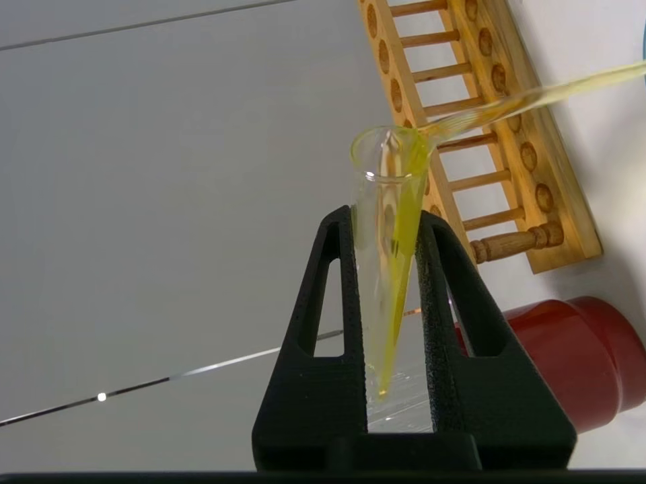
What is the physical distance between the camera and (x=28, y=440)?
1.430ft

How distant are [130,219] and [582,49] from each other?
0.435 m

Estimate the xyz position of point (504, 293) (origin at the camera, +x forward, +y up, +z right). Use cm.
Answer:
(38.9, -4.7, 16.7)

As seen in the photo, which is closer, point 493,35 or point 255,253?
point 493,35

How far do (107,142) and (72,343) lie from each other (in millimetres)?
217

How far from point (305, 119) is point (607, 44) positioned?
33.6cm

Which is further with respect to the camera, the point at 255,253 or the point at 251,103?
the point at 251,103

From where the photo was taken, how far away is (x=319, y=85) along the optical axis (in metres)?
0.506

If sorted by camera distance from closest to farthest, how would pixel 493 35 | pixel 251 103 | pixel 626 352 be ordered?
1. pixel 626 352
2. pixel 493 35
3. pixel 251 103

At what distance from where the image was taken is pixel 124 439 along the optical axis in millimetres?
434

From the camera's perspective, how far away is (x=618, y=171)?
0.219m

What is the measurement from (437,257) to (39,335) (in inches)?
18.70

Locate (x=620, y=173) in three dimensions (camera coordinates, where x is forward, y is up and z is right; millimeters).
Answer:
(219, 36, 157)

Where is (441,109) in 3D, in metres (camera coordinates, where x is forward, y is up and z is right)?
(0.308, 0.096, 0.086)

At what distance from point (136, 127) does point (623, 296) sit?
0.486 m

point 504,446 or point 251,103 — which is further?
point 251,103

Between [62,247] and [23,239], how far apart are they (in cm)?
4.1

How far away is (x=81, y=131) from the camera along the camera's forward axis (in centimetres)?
49.4

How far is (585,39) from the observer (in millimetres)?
220

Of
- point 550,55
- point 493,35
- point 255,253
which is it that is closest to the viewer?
point 550,55

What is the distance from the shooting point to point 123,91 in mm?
503

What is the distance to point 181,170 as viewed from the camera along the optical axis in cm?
48.6

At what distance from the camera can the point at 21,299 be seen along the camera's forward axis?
18.09 inches
